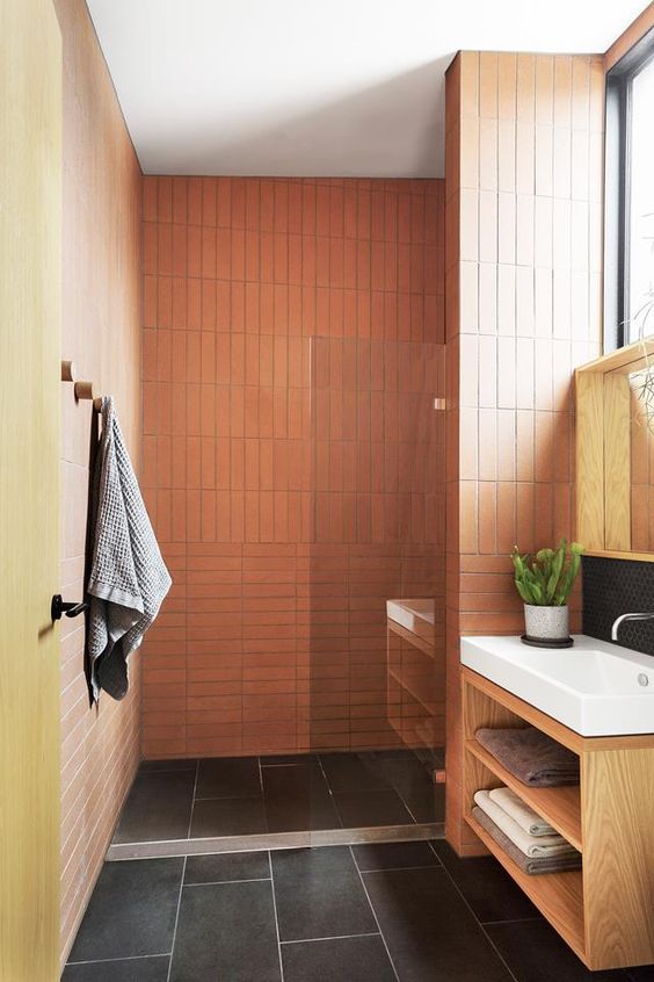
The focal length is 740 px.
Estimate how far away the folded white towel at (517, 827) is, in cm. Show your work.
Opposite edges: (481, 789), (555, 857)
Actual size ≈ 26.9 cm
Size in the image = √((555 − 481)² + (857 − 789)²) = 100 px
Depth = focal length × actual size / size in the image = 740 × 26.9 / 100 = 199.1 cm
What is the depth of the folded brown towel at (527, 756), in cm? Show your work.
Opposite edges: (485, 727), (575, 785)
Actual size ≈ 30.1 cm
Size in the image = √((575 − 485)² + (785 − 727)²) = 107 px
Depth = focal length × actual size / size in the image = 740 × 30.1 / 107 = 208.2 cm
